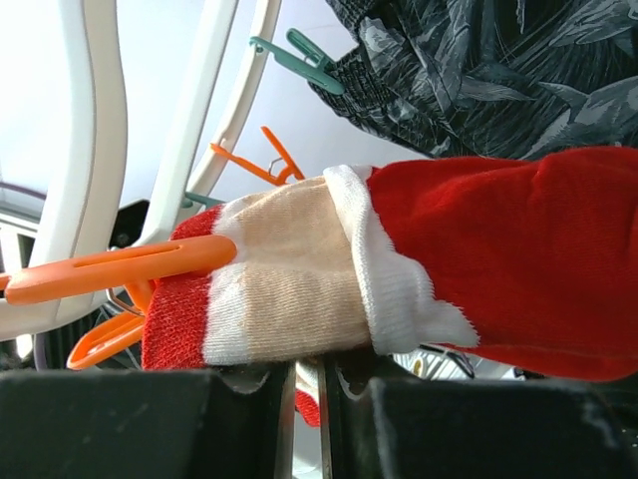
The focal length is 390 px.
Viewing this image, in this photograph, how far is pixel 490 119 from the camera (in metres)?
0.28

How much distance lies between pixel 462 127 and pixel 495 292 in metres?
0.22

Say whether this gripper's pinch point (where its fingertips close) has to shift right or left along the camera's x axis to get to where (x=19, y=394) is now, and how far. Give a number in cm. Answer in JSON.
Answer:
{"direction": "left", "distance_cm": 2.1}

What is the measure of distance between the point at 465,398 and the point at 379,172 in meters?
0.09

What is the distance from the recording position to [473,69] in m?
0.26

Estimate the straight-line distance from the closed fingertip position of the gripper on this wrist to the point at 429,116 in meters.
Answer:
0.21

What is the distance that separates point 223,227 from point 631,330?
0.11m

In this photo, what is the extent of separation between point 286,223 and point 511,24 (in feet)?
0.77

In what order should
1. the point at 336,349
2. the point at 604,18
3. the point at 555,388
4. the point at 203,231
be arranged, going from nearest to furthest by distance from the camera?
1. the point at 555,388
2. the point at 336,349
3. the point at 203,231
4. the point at 604,18

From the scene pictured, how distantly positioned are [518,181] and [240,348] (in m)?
0.09

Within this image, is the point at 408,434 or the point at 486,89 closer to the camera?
the point at 408,434

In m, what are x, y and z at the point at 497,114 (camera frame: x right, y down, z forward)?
(0.127, -0.091, 0.276)

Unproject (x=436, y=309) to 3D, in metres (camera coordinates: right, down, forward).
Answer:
(0.029, 0.017, 0.096)

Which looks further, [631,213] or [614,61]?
[614,61]

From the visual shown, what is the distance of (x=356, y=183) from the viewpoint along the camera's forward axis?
11.2 cm

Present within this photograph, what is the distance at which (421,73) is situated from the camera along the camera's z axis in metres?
0.28

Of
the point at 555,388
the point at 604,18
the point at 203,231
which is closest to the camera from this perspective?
the point at 555,388

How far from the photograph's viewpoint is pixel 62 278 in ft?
0.33

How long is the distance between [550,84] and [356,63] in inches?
5.36

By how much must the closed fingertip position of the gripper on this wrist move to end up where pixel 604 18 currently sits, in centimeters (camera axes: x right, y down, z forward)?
(17.8, -15.7, 8.7)

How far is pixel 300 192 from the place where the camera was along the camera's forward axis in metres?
0.11

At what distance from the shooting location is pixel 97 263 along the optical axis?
0.10 metres

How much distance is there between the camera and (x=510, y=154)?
288mm

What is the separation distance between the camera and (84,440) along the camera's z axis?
0.03 metres

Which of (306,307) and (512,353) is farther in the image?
(512,353)

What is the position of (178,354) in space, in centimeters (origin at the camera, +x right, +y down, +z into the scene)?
(-3.0, 2.4, 8.4)

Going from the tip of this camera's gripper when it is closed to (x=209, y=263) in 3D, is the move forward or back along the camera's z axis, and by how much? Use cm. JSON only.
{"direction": "back", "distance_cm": 4.9}
